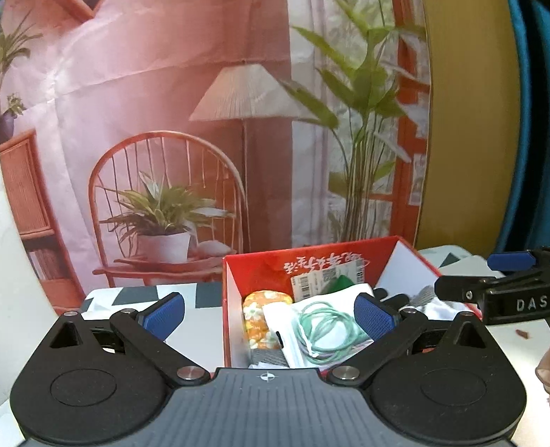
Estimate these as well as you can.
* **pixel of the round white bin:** not in the image
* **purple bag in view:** 0
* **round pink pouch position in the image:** not found
